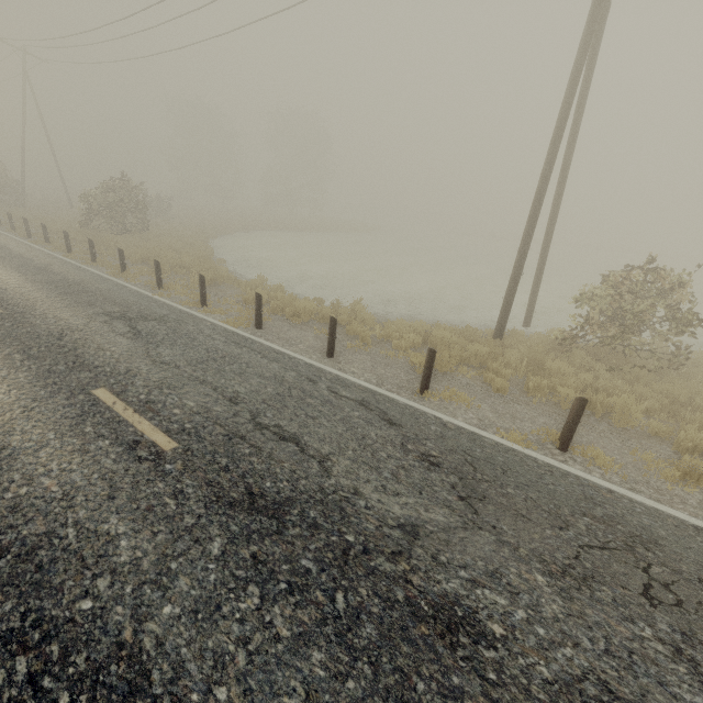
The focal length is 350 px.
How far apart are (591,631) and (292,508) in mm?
3041

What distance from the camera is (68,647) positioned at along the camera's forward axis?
2.68 metres

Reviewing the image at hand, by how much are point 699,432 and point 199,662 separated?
30.2 feet

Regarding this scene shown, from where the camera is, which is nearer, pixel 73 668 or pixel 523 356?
pixel 73 668

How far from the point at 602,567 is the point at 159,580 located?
4.47 m

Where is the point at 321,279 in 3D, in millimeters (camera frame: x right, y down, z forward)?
(-1564, -3726, 18203)

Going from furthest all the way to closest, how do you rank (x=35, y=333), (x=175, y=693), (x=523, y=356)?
(x=523, y=356) > (x=35, y=333) > (x=175, y=693)

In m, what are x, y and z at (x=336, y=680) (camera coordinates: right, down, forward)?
(-0.11, 2.47, 2.64)

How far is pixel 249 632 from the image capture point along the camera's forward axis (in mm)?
2869

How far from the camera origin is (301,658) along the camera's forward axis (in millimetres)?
2740

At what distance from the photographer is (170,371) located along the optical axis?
665 centimetres

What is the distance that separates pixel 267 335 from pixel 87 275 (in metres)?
8.14

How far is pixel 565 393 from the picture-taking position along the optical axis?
7273mm

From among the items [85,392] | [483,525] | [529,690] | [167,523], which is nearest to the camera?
[529,690]

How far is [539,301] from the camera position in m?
19.0

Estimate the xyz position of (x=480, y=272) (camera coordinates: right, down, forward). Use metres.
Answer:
(9.80, -5.96, 26.69)

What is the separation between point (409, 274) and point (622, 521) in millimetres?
19670

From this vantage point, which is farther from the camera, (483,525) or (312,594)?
(483,525)

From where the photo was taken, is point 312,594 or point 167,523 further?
point 167,523

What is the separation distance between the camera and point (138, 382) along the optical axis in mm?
6168

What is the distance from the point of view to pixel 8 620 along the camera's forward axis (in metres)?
2.81

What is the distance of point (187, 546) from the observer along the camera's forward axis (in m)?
3.49
